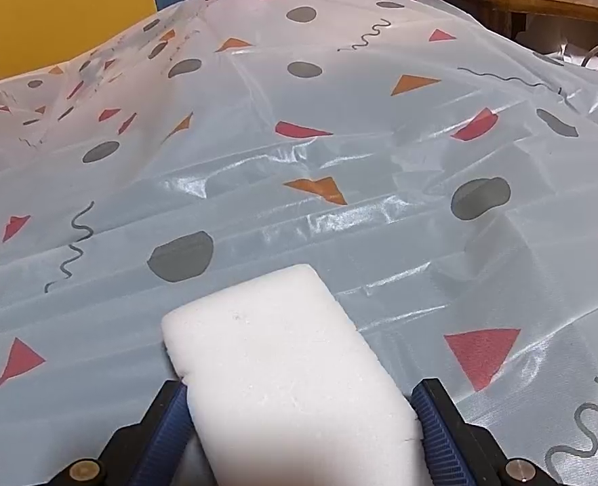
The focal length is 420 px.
Depth reading at the point at (309, 59)?
A. 107.7 centimetres
B. 196.9 centimetres
C. 32.2 centimetres
D. 58.9 centimetres

C

The point at (365, 415) or the point at (360, 319): which one is farther away from the camera?
A. the point at (360, 319)
B. the point at (365, 415)

A

Which is nearer in depth, the point at (219, 157) or the point at (233, 348)?
A. the point at (233, 348)
B. the point at (219, 157)

A

